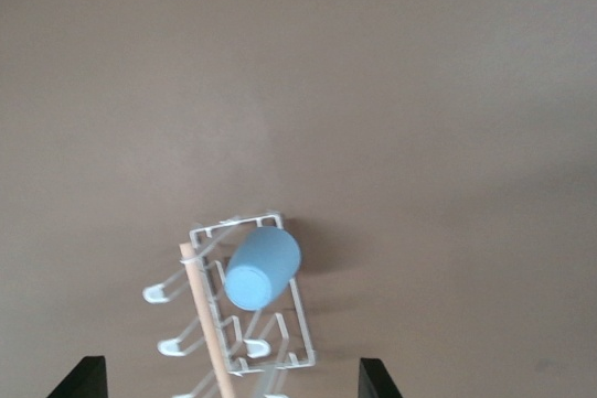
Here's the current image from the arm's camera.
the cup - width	70 mm.
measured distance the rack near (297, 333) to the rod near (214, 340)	195 mm.
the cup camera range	450 mm.
